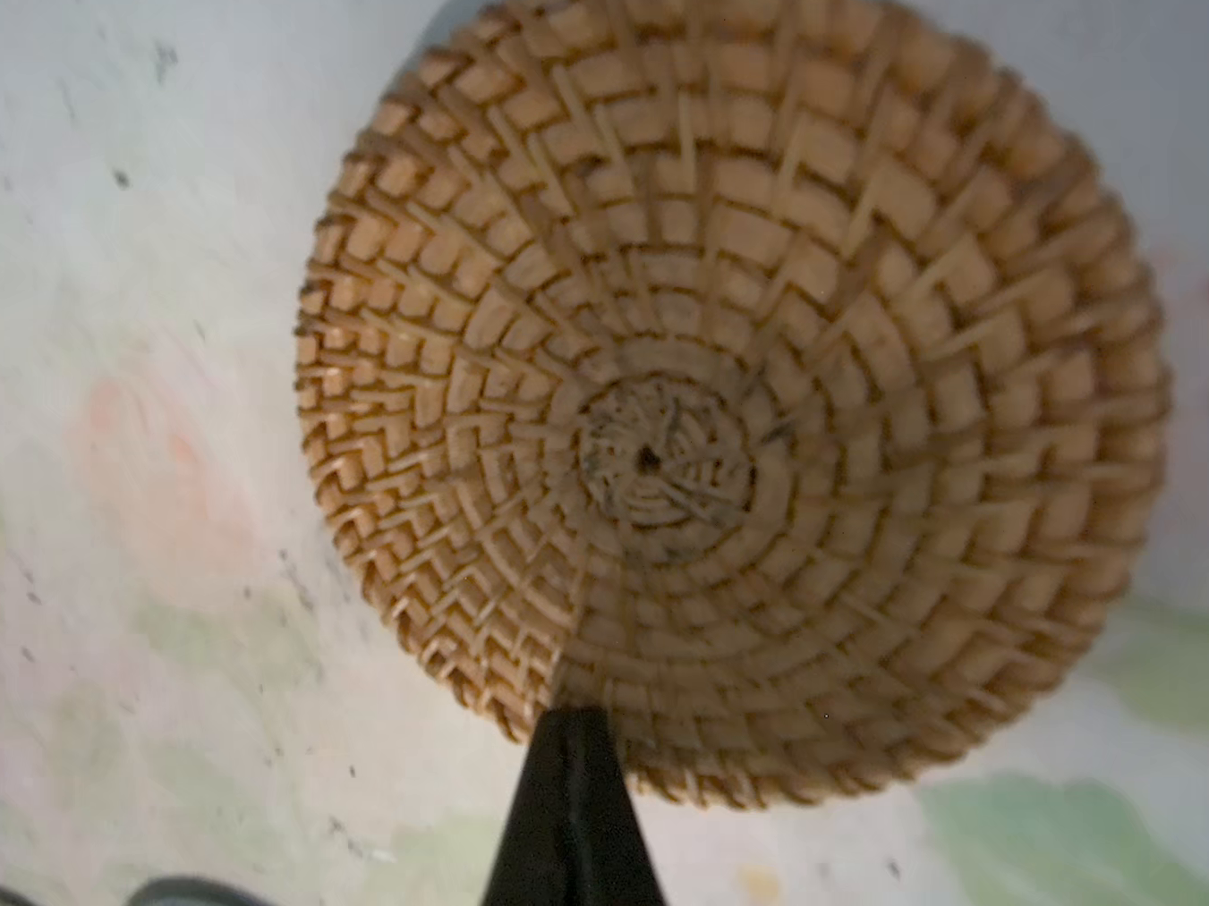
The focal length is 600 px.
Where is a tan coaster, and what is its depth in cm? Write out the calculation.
Location: (736, 378)
Endpoints: (317, 230), (1143, 533)
Apparent span = sqrt((1143 - 317)^2 + (533 - 230)^2) = 880 px
True span: about 9.8 cm
Depth = focal length * true span / apparent span = 600 * 9.8 / 880 = 6.7 cm
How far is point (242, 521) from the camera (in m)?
0.11
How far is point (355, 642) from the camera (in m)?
0.11
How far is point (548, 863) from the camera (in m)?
0.07
